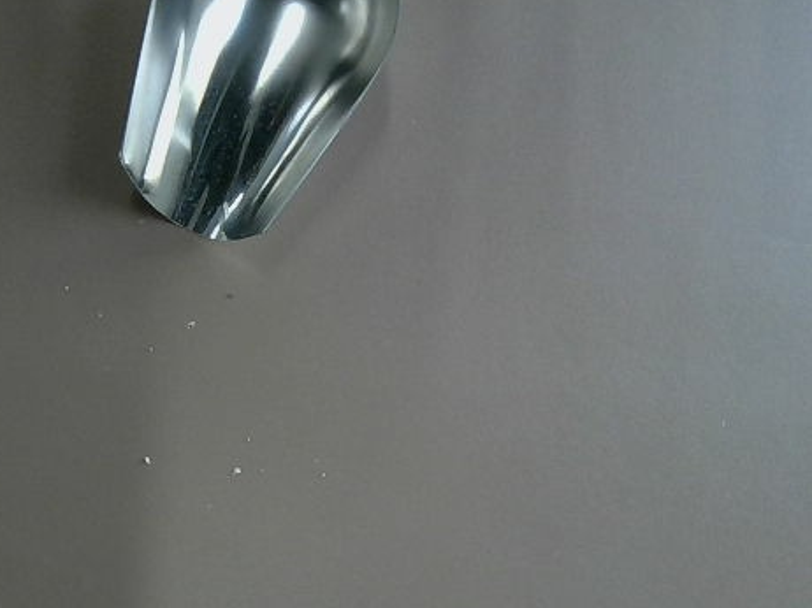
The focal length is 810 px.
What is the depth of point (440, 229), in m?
0.364
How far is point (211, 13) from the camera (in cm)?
33.4
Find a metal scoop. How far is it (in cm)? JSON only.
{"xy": [275, 2], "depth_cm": 33.8}
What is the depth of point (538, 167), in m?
0.368
